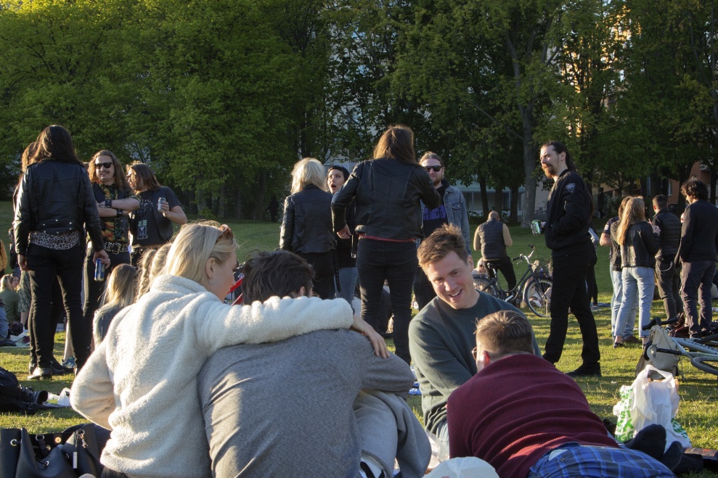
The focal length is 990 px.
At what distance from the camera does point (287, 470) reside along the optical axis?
12.1ft

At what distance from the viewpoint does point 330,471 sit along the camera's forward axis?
12.4ft

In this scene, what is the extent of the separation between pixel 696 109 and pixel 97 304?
1420 inches

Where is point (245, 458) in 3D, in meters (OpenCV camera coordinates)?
(-0.42, 0.81, 3.66)

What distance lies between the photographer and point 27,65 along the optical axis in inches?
1702

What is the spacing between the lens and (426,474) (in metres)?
4.03

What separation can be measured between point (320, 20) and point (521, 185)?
41.2 feet

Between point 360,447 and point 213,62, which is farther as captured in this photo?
point 213,62

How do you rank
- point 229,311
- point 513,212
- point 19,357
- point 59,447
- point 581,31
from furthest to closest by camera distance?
point 513,212 → point 581,31 → point 19,357 → point 59,447 → point 229,311

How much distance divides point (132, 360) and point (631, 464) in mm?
1962

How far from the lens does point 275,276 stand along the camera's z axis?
13.6ft

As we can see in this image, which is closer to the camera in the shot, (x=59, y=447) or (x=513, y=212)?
(x=59, y=447)

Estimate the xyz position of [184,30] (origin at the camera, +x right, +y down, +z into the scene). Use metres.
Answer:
(-7.21, -8.67, 41.34)

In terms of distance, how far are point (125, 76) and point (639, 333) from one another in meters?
35.3

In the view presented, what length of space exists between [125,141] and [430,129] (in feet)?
43.6

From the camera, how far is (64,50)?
44.0 meters

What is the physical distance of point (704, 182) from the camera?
11.4 metres

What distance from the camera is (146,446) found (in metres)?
3.84

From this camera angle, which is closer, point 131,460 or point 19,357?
point 131,460

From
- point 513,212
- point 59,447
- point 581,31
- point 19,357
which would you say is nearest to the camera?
point 59,447

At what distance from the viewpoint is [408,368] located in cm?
404

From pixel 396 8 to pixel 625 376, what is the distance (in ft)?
114

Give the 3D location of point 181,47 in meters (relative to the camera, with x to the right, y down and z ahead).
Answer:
(-7.44, -8.03, 41.78)
